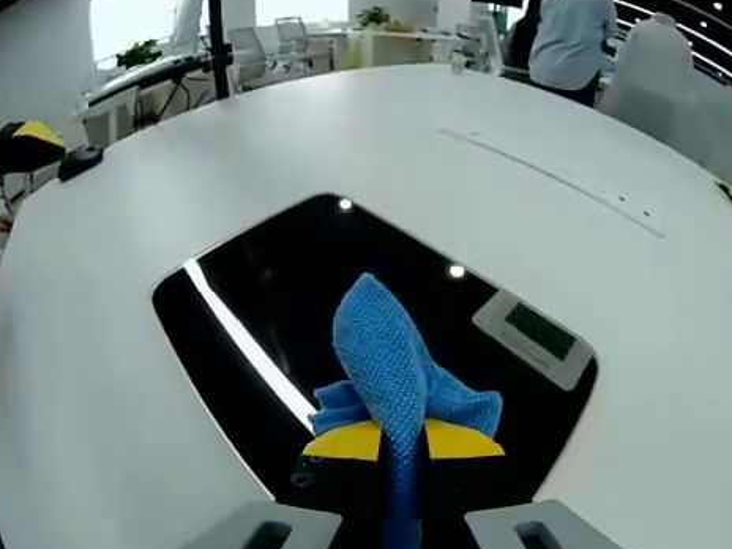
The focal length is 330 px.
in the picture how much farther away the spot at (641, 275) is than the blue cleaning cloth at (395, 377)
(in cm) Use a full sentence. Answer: With the blue cleaning cloth at (395, 377) set to zero depth, the spot at (641, 275) sits at 9.2 centimeters.
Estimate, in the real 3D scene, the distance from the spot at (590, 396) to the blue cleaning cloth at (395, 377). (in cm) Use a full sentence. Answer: The Euclidean distance from the spot at (590, 396) to the blue cleaning cloth at (395, 377) measures 10.6 centimeters.
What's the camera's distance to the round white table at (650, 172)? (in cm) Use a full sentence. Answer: The camera sees the round white table at (650, 172) at a depth of 36.5 centimeters.
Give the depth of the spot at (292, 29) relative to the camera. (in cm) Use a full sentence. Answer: In this image, the depth of the spot at (292, 29) is roughly 314.2 centimeters.
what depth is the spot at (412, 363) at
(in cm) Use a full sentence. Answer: The estimated depth of the spot at (412, 363) from the camera is 11.2 centimeters.
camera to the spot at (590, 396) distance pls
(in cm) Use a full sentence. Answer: Measured from the camera, the spot at (590, 396) is 12.9 centimeters away.
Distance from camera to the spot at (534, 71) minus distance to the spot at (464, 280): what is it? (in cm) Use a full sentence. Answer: Measured from the camera, the spot at (534, 71) sits behind the spot at (464, 280) by 125.1 centimeters.
